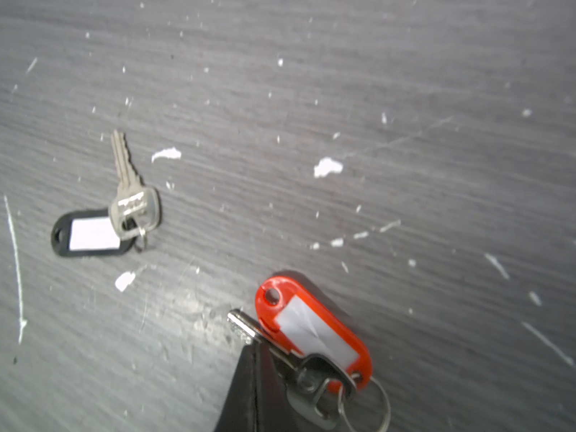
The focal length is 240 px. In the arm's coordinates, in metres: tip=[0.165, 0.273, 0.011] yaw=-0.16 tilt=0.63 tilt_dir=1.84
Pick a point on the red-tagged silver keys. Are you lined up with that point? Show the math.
Red-tagged silver keys: pixel (311, 329)
Spot straight below the gripper: (262, 354)
Error right in the picture ≈ 0.020 m
Error up in the picture ≈ 0.013 m
Picture right, in the arm's axes = (cos(yaw), sin(yaw)) = (cos(-0.16), sin(-0.16)) = (0.987, -0.159)
Picture up, in the arm's axes = (-sin(yaw), cos(yaw)) = (0.159, 0.987)
Move = error right · picture right + error up · picture up = 0.020 · (0.987, -0.159) + 0.013 · (0.159, 0.987) = (0.022, 0.010) m
Goal = tip + move = (0.165, 0.273) + (0.022, 0.010) = (0.187, 0.283) m
Length of the move = √(0.022² + 0.010²) = 0.024 m
Lined up (within 0.02 m)? 0.024 ≥ 0.02, so no
